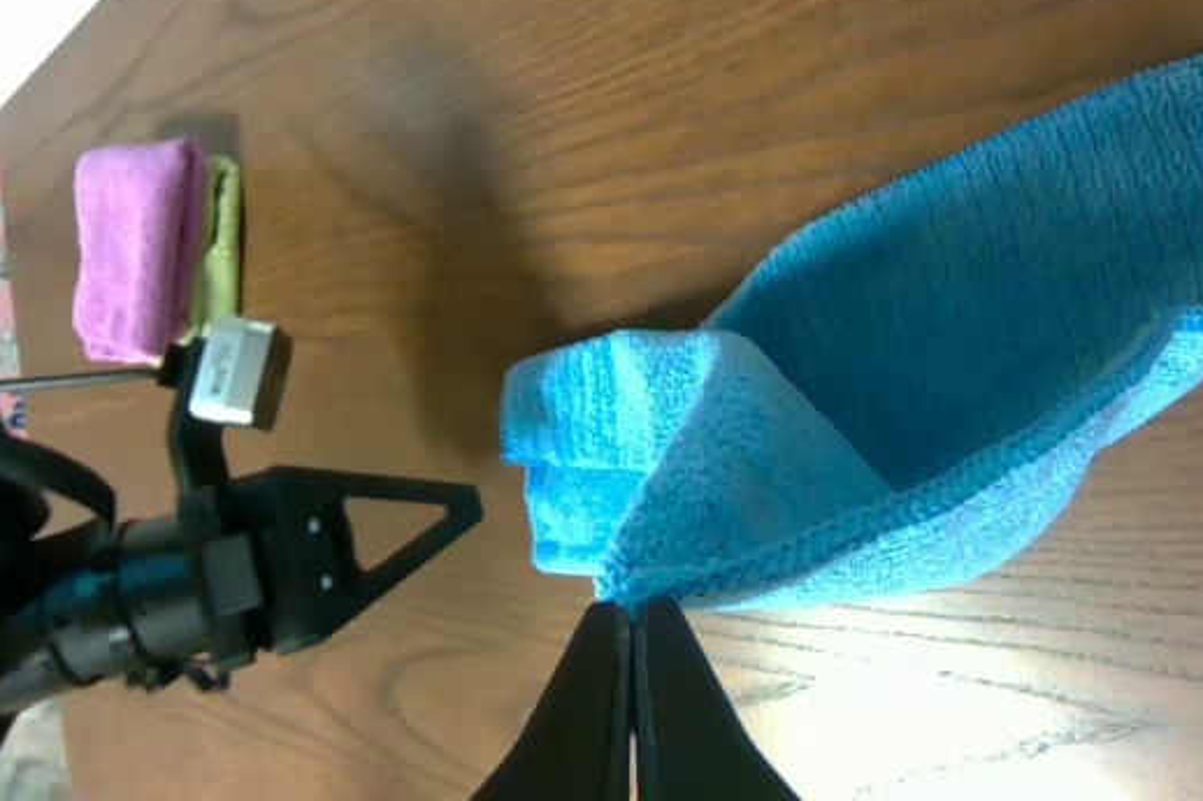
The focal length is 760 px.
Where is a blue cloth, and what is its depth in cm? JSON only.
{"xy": [1043, 335], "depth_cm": 23.1}
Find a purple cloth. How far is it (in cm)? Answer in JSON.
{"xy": [142, 182], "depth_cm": 48.7}
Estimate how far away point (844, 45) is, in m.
0.275
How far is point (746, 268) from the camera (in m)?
0.303
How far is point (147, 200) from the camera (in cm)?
48.2
